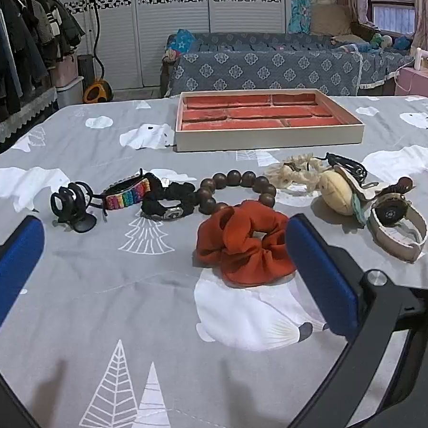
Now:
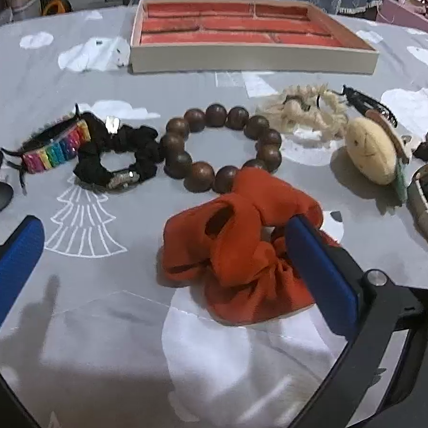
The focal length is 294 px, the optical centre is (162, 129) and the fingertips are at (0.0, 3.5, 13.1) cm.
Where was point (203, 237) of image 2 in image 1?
[218, 229]
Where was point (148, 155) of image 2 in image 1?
[189, 200]
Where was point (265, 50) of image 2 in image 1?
[275, 133]
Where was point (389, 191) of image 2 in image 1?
[353, 219]
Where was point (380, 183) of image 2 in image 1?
[345, 214]
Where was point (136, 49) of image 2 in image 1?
[179, 134]
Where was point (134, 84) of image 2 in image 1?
[177, 158]
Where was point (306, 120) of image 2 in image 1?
[294, 178]
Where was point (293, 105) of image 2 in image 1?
[285, 169]
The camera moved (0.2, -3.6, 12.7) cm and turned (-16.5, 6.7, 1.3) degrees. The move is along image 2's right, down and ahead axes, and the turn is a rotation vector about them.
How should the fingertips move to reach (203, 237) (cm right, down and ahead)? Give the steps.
Match in image 1: (218, 229)
Lens distortion: small
With the camera's turn undone = (218, 229) rotated by (16.5, -6.7, -1.3) degrees = (182, 139)
Parallax in y = 139 - 237 = -98 px
Pixels from centre = 139 - 129 = 10 px
Depth = (focal length * move down - pixels from centre * move ahead) / parallax = (294 * (-3.6) - 10 * 12.7) / (-98) = (-1058.4 - 127) / (-98) = -1185.4 / (-98) = 12.1 cm
Right of the camera ≈ 1.8 cm
Down from the camera ≈ 4.7 cm
From the fingertips = (right, down, depth) - fingertips = (1.8, 4.7, 12.1) - (0.0, 3.5, 13.1) = (1.8, 1.2, -1.0) cm
Would closing now pinch that exact spot? yes
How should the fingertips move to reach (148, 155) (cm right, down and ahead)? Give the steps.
Match in image 1: (189, 200)
Lens distortion: small
With the camera's turn undone = (189, 200) rotated by (16.5, -6.7, -1.3) degrees = (155, 114)
Parallax in y = 114 - 155 = -41 px
Pixels from centre = 114 - 129 = -15 px
Depth = (focal length * move down - pixels from centre * move ahead) / parallax = (294 * (-3.6) - (-15) * 12.7) / (-41) = (-1058.4 - (-190.5)) / (-41) = -867.9 / (-41) = 21.2 cm
Right of the camera = (x - centre x) * depth / focal length = (148 - 162) * 21.2 / 294 = -1.0 cm
Down from the camera = (y - centre y) * depth / focal length = (155 - 129) * 21.2 / 294 = 1.9 cm
From the fingertips = (right, down, depth) - fingertips = (-1.0, 1.9, 21.2) - (0.0, 3.5, 13.1) = (-1.0, -1.6, 8.1) cm
Would closing now pinch that exact spot? no
